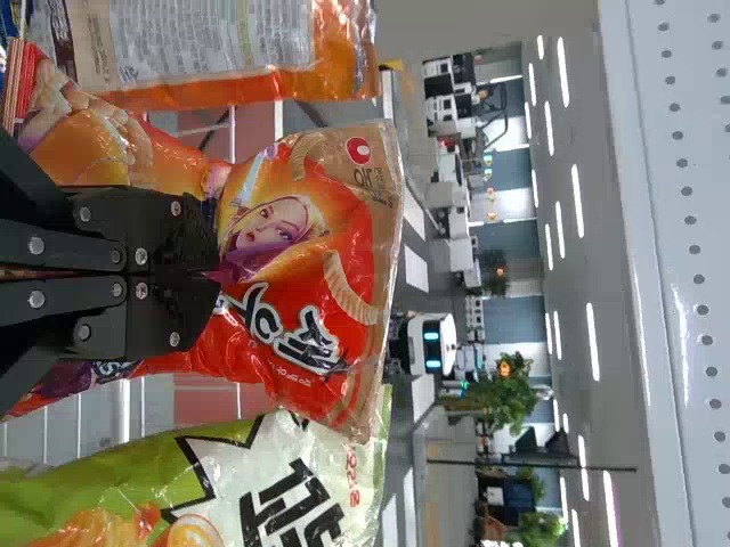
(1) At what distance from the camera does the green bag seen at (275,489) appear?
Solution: 23.5 centimetres
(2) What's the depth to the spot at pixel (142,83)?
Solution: 25.9 centimetres
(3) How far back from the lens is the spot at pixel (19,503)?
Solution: 18.6 centimetres
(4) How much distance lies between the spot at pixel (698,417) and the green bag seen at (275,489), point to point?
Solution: 22.0 centimetres
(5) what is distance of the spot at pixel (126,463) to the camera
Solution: 21.0 centimetres
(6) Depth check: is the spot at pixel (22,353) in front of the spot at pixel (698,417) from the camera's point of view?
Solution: yep
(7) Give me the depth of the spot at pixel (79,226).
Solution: 10.8 centimetres
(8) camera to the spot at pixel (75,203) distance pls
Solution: 10.8 centimetres
